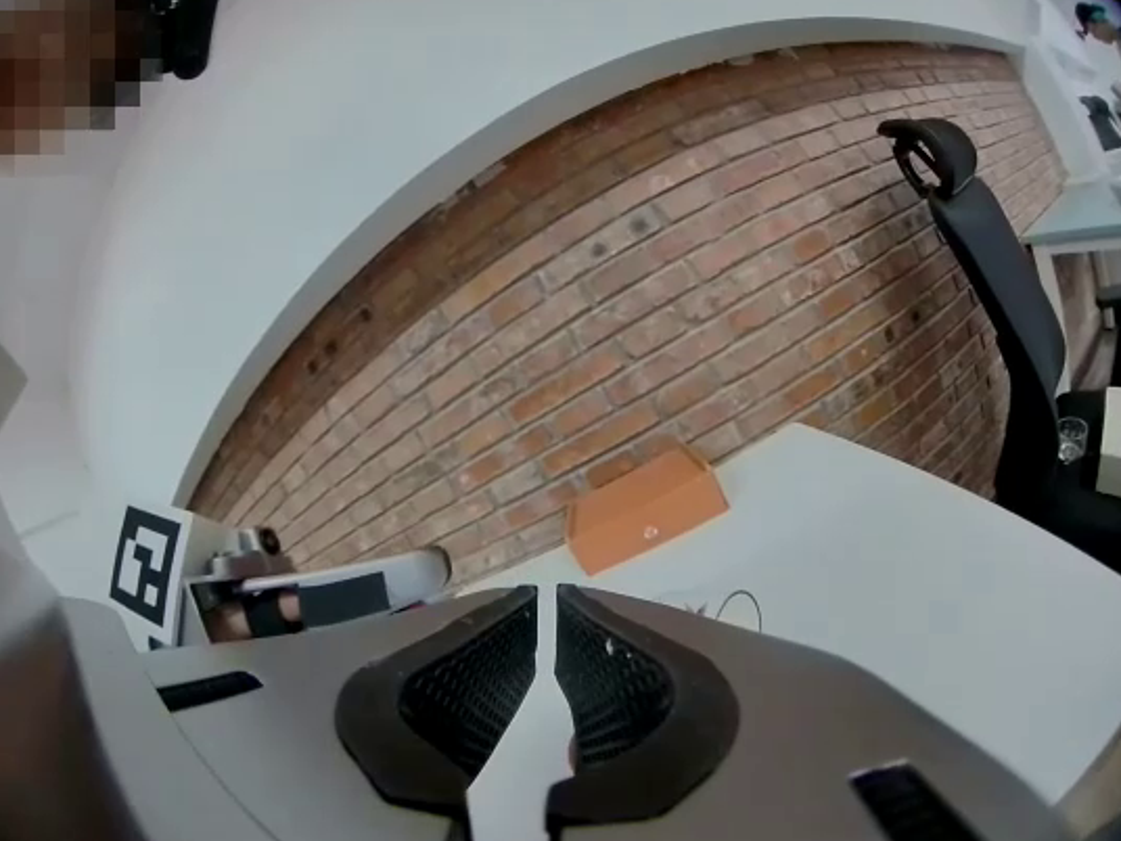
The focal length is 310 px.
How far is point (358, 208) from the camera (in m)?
0.409
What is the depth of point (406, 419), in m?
0.632
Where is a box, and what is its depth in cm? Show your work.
Pixel: (645, 509)
Opposite edges: (570, 547), (712, 471)
Size in the image = sqrt((712 - 570)^2 + (547 - 471)^2) = 161 px
True size: about 24.0 cm
Distance from the camera = focal length * true size / size in the image = 310 * 24.0 / 161 = 46.2 cm
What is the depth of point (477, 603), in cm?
9.4
